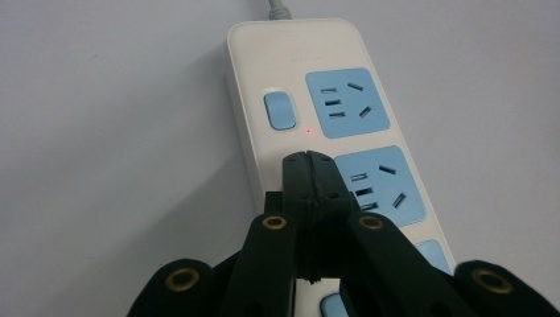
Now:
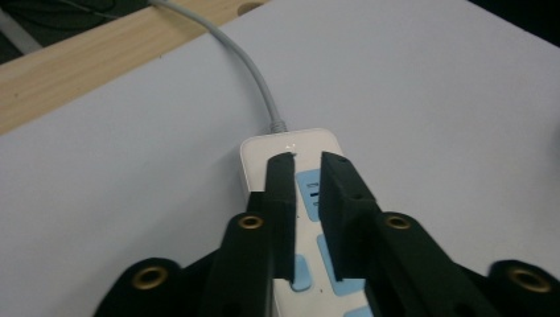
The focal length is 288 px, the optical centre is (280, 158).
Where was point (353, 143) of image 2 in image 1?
[374, 51]
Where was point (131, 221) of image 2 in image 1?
[74, 133]
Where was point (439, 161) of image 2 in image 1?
[477, 81]
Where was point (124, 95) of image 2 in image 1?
out of view
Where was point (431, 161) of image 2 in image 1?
[468, 81]
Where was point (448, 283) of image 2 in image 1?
on the gripper
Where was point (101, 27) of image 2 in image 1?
out of view
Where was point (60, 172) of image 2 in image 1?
out of view
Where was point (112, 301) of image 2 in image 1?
on the gripper
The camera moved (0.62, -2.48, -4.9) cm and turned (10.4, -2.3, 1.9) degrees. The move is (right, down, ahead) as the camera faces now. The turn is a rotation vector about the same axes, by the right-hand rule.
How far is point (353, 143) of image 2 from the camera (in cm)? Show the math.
Match in image 1: (374, 51)
Lens distortion: small
Without the rotation = (374, 51) rotated by (-10.4, 2.3, -1.9) degrees = (379, 103)
Parallax in y = 103 − 143 = -40 px
Pixels from centre = 103 − 158 = -55 px
Depth = (focal length × move down − pixels from centre × move ahead) / parallax = (288 × (-2.48) − (-55) × (-4.9)) / (-40) = (-714.24 − 269.5) / (-40) = -983.74 / (-40) = 24.6 cm
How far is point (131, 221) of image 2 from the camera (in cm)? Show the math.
Match in image 1: (74, 133)
Lens distortion: small
Without the rotation = (74, 133) rotated by (-10.4, 2.3, -1.9) degrees = (91, 192)
Parallax in x = 91 − 131 = -40 px
Pixels from centre = 91 − 280 = -189 px
Depth = (focal length × move right − pixels from centre × move ahead) / parallax = (288 × 0.62 − (-189) × (-4.9)) / (-40) = (178.56 − 926.1) / (-40) = -747.54 / (-40) = 18.7 cm
